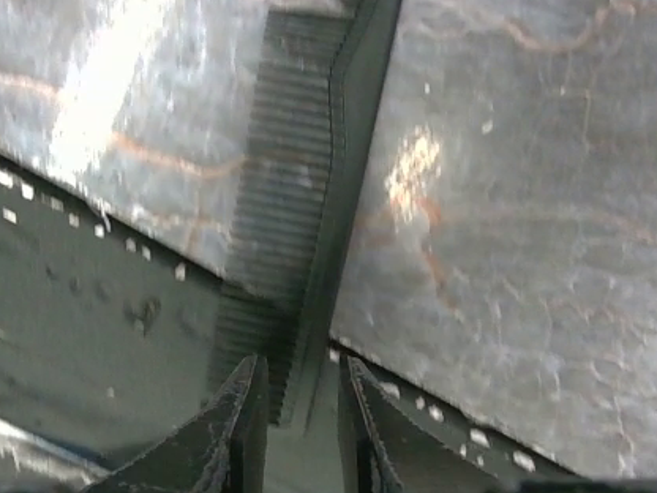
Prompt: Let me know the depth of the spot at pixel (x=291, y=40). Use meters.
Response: 0.139 m.

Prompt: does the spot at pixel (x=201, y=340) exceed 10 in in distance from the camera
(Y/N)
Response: N.

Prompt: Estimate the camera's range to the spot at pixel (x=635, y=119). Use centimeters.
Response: 14.5 cm.

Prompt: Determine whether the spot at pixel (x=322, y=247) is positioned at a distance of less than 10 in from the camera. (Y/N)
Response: Y.

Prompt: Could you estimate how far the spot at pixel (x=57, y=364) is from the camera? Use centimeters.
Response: 15.6 cm.

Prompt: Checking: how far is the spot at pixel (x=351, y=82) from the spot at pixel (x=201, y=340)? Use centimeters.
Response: 7.3 cm.

